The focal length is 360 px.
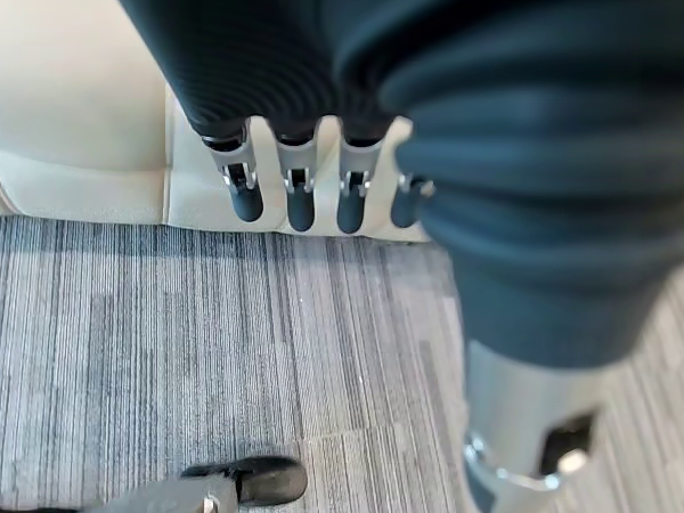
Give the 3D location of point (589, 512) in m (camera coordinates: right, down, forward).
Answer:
(0.546, 0.564, 0.726)

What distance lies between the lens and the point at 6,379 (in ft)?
1.597

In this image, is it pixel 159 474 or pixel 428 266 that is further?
pixel 428 266

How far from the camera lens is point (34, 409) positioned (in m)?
0.485

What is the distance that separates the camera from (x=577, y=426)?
0.065m

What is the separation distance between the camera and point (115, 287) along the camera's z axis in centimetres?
56.1

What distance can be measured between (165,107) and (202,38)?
295 millimetres

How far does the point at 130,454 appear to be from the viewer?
0.496 m

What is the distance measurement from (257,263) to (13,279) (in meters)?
0.339

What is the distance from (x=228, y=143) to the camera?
13.2cm

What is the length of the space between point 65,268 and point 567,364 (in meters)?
0.666

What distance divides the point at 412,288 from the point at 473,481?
0.656 meters

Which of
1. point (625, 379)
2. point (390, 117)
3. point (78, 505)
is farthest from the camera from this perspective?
point (625, 379)

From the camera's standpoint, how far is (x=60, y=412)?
0.493 meters

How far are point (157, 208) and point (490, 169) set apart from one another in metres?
0.567

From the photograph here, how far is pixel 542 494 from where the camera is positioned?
7.6 cm

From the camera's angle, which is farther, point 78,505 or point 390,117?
point 78,505

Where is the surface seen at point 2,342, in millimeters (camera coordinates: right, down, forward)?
(-467, 120, 500)

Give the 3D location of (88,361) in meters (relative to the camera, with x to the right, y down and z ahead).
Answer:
(-0.366, 0.154, 0.522)

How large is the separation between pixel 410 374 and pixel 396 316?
0.378 ft

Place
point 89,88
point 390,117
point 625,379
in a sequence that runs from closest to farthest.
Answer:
point 390,117
point 89,88
point 625,379

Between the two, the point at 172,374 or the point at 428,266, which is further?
the point at 428,266

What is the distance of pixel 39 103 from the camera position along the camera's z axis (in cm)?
29.8
